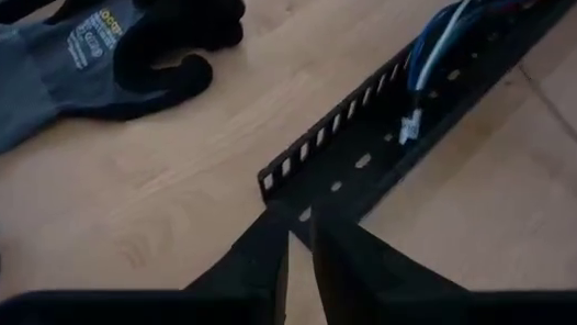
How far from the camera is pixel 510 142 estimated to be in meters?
0.24

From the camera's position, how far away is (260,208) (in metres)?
0.22

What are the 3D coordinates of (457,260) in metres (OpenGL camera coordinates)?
(0.096, -0.056, -0.208)

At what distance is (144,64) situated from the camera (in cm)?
24.7

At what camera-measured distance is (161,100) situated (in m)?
0.24

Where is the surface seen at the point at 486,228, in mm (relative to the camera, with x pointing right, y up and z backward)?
(117, -39, -216)

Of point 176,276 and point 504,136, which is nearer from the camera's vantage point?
point 176,276

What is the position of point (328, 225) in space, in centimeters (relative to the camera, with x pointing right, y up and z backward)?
(1.0, -1.6, -9.0)

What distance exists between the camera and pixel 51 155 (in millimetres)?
238

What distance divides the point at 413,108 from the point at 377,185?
0.06 metres

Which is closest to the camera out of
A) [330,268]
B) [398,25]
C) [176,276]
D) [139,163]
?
[330,268]

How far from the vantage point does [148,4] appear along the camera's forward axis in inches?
9.40

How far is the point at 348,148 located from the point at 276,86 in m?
0.07

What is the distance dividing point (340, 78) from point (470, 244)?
13.9cm

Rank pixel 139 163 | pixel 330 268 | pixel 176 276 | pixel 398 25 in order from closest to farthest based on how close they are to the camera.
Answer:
pixel 330 268
pixel 176 276
pixel 139 163
pixel 398 25

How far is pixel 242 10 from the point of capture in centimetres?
25.6

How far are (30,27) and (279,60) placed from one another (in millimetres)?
187

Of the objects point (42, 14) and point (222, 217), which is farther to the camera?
point (42, 14)

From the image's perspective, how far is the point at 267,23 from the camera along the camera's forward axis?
0.29m

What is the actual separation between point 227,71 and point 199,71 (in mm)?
25

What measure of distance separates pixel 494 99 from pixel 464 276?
12.9 cm

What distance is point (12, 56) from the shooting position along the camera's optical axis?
241 millimetres

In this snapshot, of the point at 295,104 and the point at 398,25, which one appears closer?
the point at 295,104
